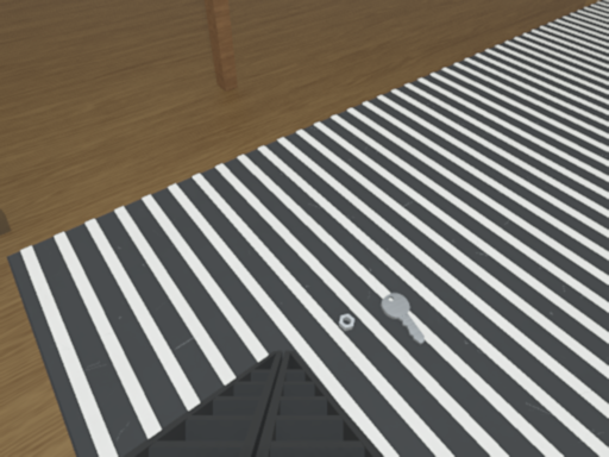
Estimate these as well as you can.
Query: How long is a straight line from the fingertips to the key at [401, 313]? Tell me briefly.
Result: The key at [401, 313] sits 154 mm from the gripper's fingertips.
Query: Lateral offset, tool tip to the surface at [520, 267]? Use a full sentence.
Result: The horizontal offset in the image from the tool tip to the surface at [520, 267] is 184 mm to the right.
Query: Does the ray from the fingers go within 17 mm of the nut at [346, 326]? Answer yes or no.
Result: no
